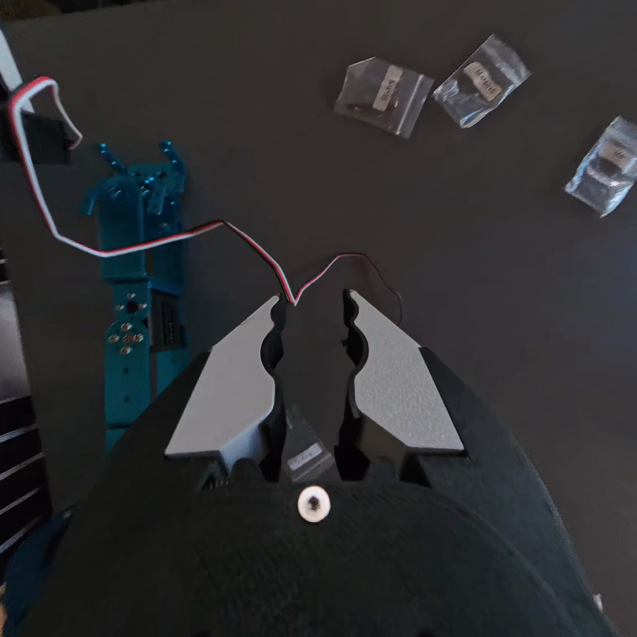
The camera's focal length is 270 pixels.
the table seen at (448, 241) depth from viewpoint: 21 cm
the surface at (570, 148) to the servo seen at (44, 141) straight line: 33 cm
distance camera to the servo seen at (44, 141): 12 cm
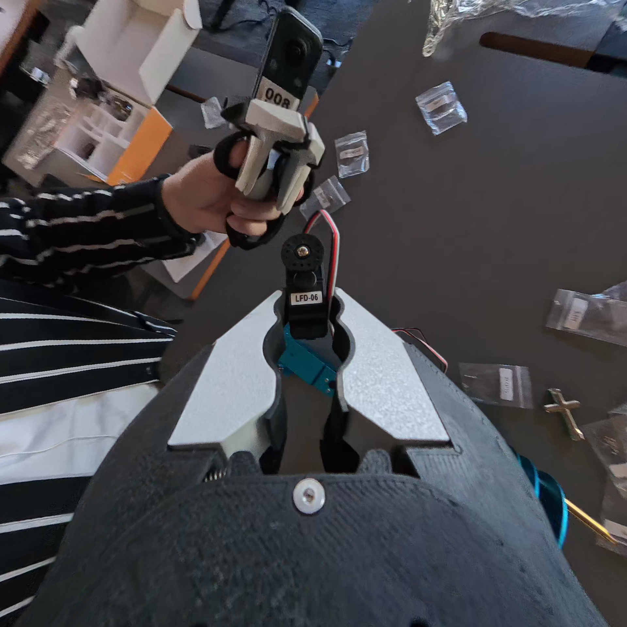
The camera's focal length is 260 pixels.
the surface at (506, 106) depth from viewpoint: 30 cm
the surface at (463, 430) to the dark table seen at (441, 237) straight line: 29 cm
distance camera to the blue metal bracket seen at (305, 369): 26 cm
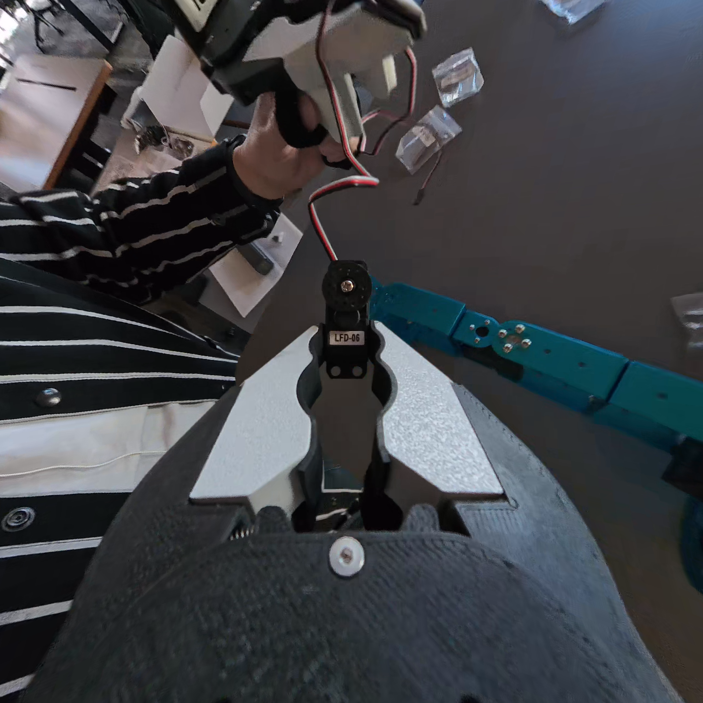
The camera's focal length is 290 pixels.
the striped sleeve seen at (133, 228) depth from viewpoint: 33 cm
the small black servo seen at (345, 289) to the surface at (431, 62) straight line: 36 cm
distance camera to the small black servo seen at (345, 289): 12 cm
